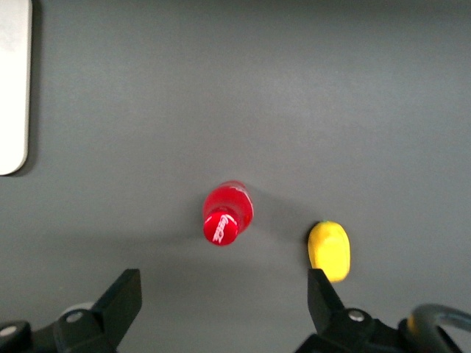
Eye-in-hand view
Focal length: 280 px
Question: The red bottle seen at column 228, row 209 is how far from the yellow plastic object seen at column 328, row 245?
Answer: 7.5 inches

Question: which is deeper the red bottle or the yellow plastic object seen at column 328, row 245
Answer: The yellow plastic object is deeper.

